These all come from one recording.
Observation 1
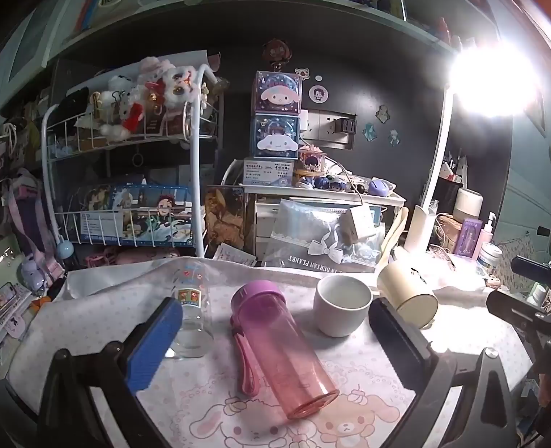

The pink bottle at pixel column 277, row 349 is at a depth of eight inches.
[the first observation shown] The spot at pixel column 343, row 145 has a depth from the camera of twenty-two inches.
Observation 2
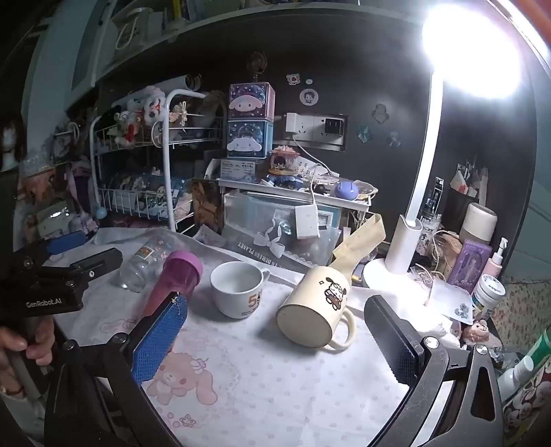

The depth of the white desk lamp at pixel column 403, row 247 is fifteen inches.
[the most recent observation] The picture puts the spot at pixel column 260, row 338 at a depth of eleven inches.
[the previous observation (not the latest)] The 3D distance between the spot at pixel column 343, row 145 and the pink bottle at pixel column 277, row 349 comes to twenty-one inches.
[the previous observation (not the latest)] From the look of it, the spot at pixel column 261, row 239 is seventeen inches from the camera.
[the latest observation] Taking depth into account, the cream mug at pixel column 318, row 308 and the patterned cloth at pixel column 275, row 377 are four inches apart.
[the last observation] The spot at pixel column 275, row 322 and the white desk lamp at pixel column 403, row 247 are eleven inches apart.
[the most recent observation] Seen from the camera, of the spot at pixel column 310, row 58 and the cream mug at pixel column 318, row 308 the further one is the spot at pixel column 310, row 58.
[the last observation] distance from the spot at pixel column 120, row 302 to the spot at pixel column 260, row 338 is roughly ten inches
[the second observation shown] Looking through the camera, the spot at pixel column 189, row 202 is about nineteen inches away.
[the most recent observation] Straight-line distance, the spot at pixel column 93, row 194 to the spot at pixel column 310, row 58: thirty inches.
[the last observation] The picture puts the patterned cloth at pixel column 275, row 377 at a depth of nine inches.
